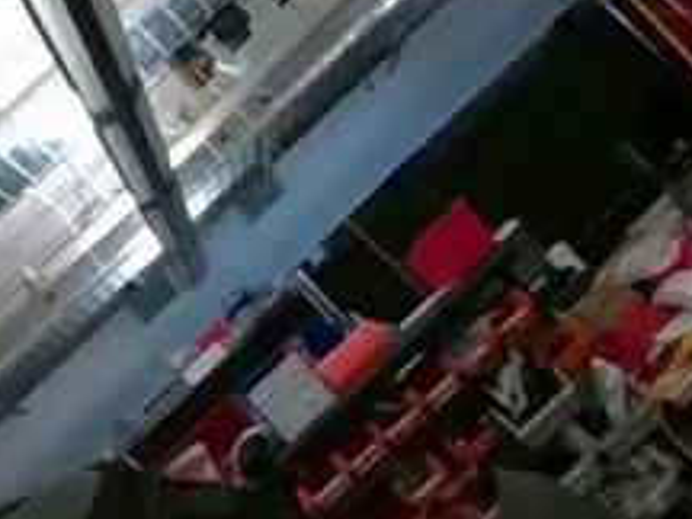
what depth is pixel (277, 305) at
4.39 meters
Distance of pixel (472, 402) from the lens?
2.15 meters
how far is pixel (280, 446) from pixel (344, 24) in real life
3.24 meters
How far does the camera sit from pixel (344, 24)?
5.03 meters
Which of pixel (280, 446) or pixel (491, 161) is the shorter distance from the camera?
pixel (280, 446)
